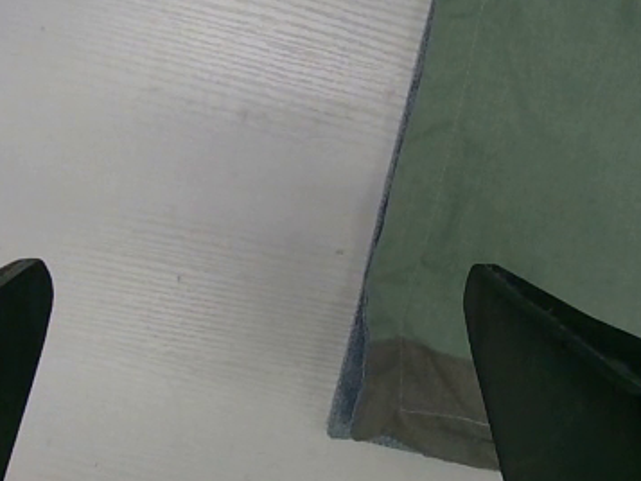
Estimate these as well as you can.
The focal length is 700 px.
**Question:** What is the true 3D distance from pixel (541, 261) to pixel (413, 76)?
**Answer:** 4.0 inches

**Question:** What is the true 3D distance from pixel (219, 478) to pixel (232, 460)?
**Answer:** 0.4 inches

**Question:** What is the true 3D distance from pixel (376, 297) to pixel (605, 214)?
**Answer:** 4.3 inches

